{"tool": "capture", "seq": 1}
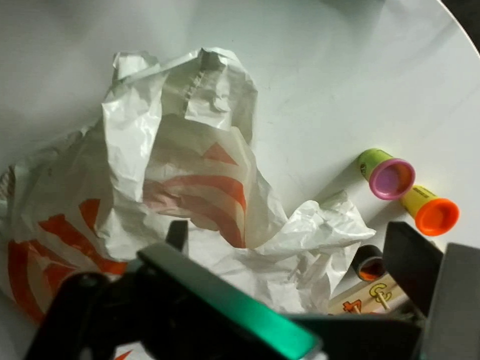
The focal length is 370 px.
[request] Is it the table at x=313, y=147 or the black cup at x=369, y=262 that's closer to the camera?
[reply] table
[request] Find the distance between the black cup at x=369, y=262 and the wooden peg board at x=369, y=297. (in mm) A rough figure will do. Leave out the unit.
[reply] 93
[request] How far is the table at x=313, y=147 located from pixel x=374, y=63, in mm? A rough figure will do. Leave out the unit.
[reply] 118
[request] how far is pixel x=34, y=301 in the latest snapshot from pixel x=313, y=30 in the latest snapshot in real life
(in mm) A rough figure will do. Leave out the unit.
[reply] 499
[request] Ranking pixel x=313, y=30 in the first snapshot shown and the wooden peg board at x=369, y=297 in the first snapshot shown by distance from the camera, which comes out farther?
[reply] wooden peg board at x=369, y=297 in the first snapshot shown
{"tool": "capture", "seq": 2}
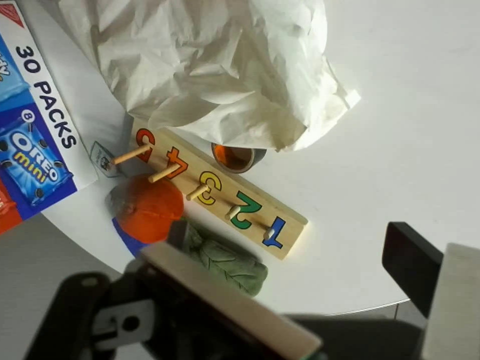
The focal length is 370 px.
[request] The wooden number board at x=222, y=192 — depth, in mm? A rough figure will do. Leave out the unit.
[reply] 380
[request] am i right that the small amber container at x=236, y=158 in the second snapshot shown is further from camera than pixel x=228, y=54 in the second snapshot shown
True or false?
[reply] true
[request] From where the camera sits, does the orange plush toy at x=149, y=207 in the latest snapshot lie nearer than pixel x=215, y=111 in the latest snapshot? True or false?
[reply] false
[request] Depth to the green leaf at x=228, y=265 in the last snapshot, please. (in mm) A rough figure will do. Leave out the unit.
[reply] 400
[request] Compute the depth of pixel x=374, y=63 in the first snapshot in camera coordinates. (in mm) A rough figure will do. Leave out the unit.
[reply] 432
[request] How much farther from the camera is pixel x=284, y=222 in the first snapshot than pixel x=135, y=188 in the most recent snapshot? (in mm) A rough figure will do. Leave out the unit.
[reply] 67
